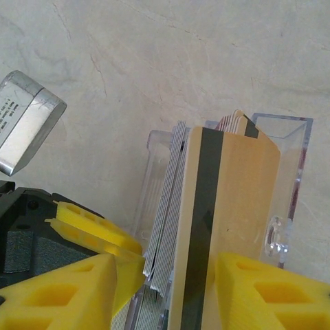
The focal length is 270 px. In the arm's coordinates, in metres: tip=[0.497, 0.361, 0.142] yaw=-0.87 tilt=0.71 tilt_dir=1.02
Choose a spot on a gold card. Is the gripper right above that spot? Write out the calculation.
Gold card: pixel (228, 227)
Spot straight below the gripper: (163, 267)
Offset right in the image: about 0.022 m
Offset up in the image: about 0.013 m
Image right, in the arm's axes = (cos(yaw), sin(yaw)) = (cos(-0.87), sin(-0.87)) = (0.645, -0.764)
Image up, in the arm's axes = (-sin(yaw), cos(yaw)) = (0.764, 0.645)
Move = offset right * image right + offset up * image up = 0.022 * (0.645, -0.764) + 0.013 * (0.764, 0.645) = (0.024, -0.008) m
Goal = tip + move = (0.497, 0.361) + (0.024, -0.008) = (0.521, 0.353) m
Length of the move = sqrt(0.024^2 + (-0.008)^2) = 0.025 m
Lined up (within 0.02 m)? 0.025 >= 0.02, so no
